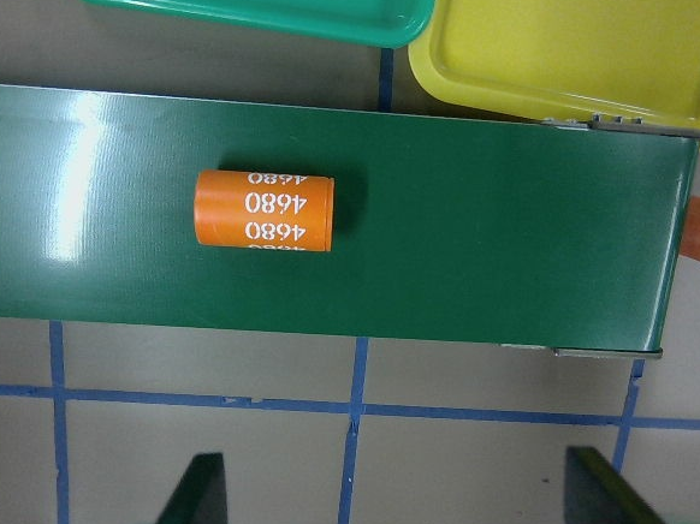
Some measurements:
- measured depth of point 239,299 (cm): 37.4
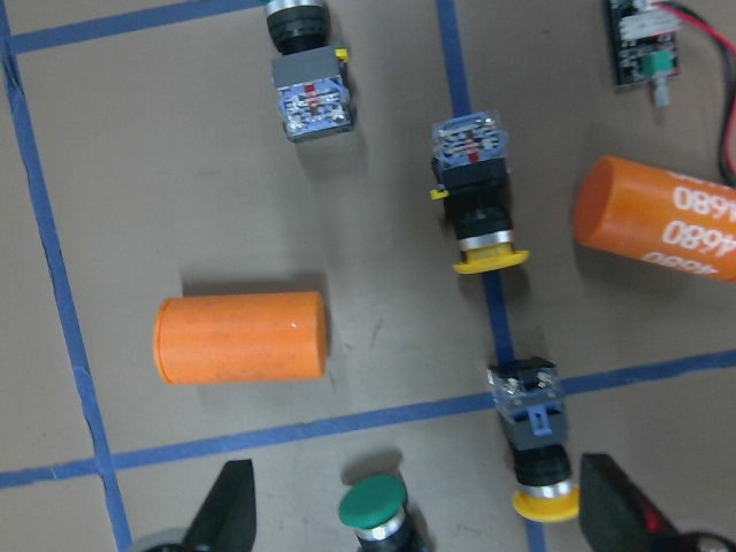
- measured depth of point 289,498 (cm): 31.3
